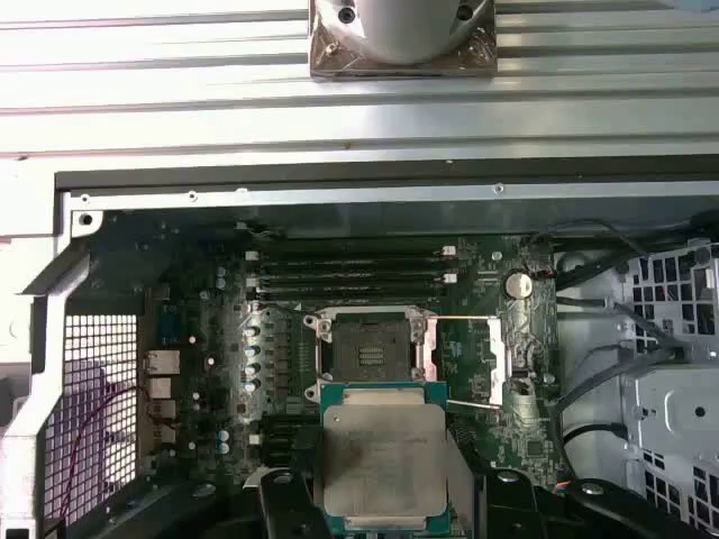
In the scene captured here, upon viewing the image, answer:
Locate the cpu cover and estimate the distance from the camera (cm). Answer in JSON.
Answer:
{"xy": [466, 359], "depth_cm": 33.9}

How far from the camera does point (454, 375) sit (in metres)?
0.34

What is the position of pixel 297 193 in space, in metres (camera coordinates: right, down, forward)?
(-0.027, -0.036, 0.200)

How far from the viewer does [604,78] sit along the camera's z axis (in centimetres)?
37.7

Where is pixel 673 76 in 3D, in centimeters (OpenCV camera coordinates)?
(26.9, -16.8, 37.4)

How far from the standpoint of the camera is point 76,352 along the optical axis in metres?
0.24

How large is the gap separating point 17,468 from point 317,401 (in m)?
0.19

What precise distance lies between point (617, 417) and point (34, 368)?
1.277 feet

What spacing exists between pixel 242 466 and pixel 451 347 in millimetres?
183

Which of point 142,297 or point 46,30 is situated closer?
point 142,297

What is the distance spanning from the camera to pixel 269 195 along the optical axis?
7.91 inches

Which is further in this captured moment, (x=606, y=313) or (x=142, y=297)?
(x=606, y=313)

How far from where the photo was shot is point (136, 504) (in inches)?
11.15

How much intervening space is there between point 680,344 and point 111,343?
366 millimetres

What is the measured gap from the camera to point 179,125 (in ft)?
1.26

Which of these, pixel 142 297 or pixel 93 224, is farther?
pixel 142 297

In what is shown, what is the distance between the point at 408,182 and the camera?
7.86 inches

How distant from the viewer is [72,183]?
0.667 ft
